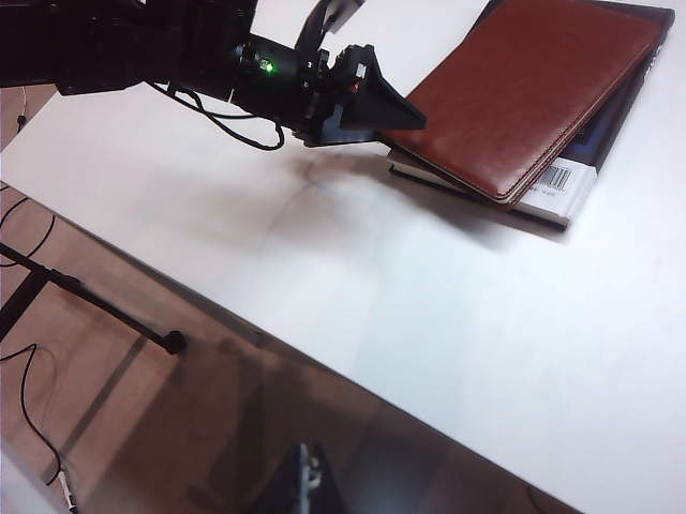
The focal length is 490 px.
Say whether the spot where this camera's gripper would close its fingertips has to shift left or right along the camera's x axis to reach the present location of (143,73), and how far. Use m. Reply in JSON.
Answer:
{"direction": "left", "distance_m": 0.130}

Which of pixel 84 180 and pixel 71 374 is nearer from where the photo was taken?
pixel 84 180

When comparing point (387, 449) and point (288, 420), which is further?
point (288, 420)

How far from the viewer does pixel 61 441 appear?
1341 mm

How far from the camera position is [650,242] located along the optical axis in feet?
1.27

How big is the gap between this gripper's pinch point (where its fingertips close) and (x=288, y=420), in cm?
115.8

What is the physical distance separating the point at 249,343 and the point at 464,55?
1.02 meters

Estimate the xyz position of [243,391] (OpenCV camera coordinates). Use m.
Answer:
(-0.271, 0.349, 1.254)

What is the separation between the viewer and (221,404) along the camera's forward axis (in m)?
1.26

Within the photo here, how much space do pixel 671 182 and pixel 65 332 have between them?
5.326ft

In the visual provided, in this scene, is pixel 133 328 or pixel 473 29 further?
pixel 133 328

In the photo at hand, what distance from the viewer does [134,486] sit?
4.014ft

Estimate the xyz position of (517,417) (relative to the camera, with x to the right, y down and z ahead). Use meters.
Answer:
(0.122, 0.118, 0.357)

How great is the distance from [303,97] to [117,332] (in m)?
1.30

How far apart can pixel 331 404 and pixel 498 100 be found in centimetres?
90.7

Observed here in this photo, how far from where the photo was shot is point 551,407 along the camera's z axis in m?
0.35

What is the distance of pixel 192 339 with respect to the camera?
4.489 feet

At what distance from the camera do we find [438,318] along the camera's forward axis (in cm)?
40.7

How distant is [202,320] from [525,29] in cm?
116.4

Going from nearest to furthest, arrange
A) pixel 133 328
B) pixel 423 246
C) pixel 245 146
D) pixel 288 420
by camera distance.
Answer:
pixel 423 246 → pixel 245 146 → pixel 288 420 → pixel 133 328

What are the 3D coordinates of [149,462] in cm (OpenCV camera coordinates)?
(-50.6, 52.4, 124.2)

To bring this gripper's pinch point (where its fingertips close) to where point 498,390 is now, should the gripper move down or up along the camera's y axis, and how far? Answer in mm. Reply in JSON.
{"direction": "down", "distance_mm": 65}

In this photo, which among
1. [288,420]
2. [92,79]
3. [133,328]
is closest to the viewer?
[92,79]

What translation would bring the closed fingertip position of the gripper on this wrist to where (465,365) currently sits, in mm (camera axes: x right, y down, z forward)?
(100, 50, 288)

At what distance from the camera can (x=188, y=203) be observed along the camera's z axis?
55.1 centimetres

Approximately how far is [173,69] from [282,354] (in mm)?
1004

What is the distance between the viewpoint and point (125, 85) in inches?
13.09
